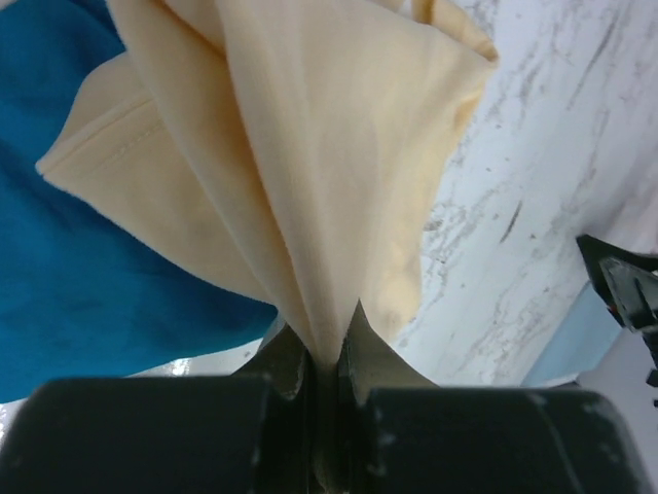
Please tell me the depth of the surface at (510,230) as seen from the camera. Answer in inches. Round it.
about 16 in
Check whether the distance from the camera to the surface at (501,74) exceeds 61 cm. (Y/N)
N
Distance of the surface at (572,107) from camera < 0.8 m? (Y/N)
Y
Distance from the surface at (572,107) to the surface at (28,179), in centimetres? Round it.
about 41 cm
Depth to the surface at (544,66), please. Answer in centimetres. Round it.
about 32 cm
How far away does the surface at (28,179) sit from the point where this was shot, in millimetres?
about 162 mm
